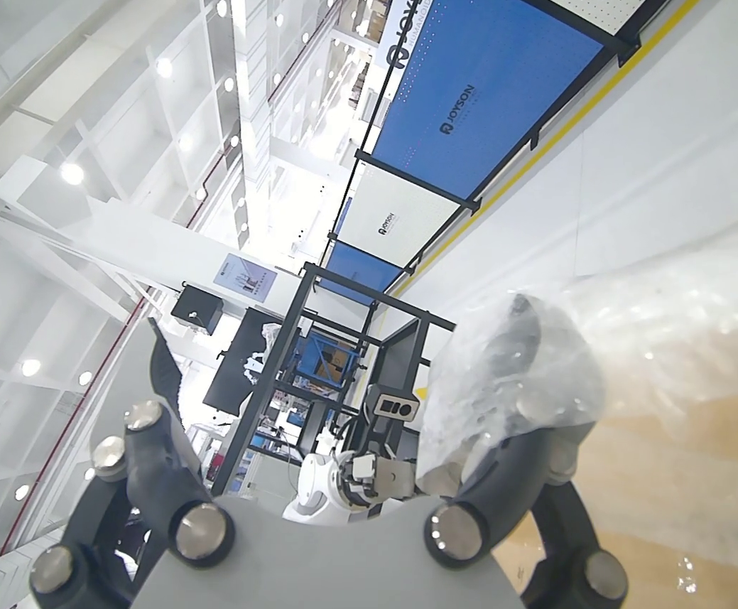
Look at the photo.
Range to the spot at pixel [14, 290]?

~332 cm

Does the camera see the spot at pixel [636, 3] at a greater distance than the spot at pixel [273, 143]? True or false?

false

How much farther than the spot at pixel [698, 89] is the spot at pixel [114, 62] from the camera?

~184 cm

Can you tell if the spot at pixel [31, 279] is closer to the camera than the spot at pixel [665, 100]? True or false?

false

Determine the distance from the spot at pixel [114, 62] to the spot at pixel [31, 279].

~250 cm

